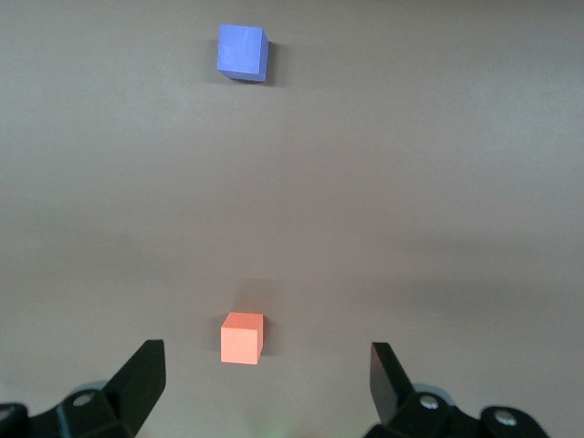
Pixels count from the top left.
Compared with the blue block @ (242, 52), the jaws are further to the right in the image.
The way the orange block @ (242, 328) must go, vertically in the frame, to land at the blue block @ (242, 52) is up.
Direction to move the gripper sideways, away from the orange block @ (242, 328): right.
